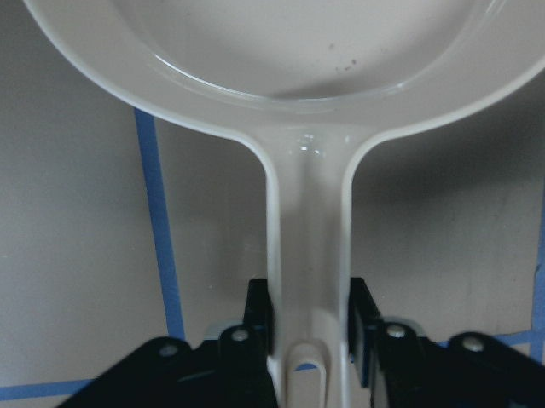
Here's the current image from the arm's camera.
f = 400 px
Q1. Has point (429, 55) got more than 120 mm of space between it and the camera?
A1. yes

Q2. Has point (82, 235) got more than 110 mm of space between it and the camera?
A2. yes

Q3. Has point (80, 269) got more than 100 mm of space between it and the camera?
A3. yes

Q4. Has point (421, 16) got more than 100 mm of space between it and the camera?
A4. yes

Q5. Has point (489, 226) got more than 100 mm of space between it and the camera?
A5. yes

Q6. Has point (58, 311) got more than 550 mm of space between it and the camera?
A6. no

